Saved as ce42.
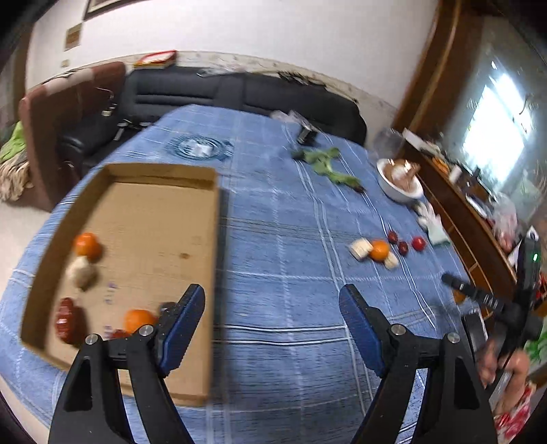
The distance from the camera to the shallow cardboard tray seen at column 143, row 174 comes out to 29 centimetres.
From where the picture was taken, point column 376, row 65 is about 111 centimetres away.
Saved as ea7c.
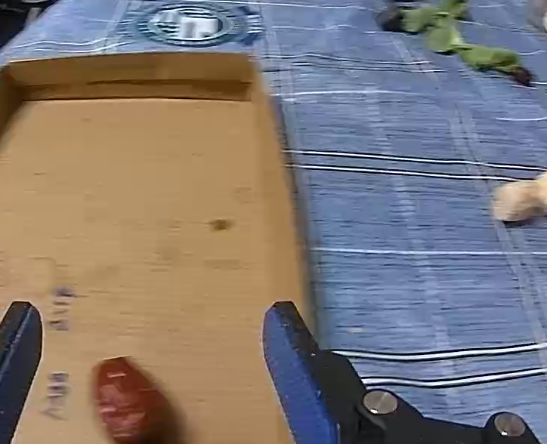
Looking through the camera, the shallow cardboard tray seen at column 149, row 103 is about 34 centimetres away.
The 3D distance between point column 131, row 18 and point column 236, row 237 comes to 33 centimetres.
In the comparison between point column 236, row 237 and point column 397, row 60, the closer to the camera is point column 236, row 237.
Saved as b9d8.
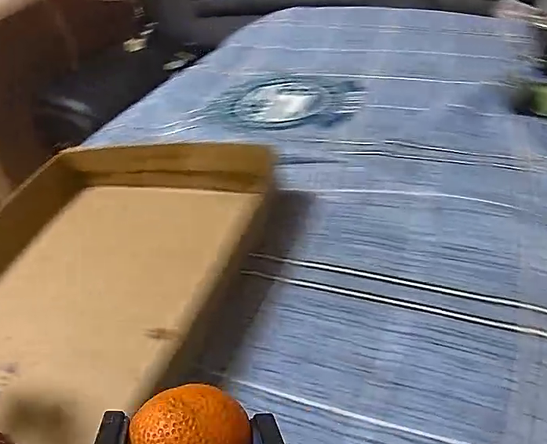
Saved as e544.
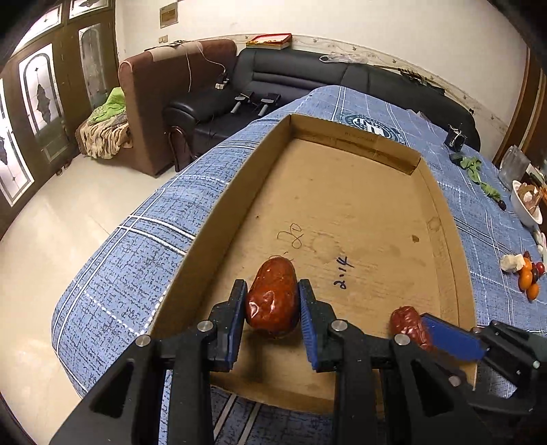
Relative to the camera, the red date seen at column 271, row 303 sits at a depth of 10 centimetres.
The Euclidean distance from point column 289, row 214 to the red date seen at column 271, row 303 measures 10 centimetres.
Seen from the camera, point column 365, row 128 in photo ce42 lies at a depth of 131 centimetres.
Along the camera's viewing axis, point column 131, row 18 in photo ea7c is 46 centimetres out.
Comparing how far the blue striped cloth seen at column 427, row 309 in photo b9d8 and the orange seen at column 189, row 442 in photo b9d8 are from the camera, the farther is the blue striped cloth.
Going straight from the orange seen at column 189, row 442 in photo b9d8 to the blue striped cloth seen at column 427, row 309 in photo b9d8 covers 18 centimetres.
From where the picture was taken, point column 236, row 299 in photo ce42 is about 21 centimetres away.
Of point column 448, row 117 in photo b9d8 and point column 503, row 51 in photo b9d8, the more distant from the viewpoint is point column 503, row 51 in photo b9d8.
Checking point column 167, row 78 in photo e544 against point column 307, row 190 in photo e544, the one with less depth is point column 307, row 190 in photo e544.
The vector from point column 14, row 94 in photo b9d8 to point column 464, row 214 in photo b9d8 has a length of 152 centimetres.
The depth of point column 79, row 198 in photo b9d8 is 39 centimetres.
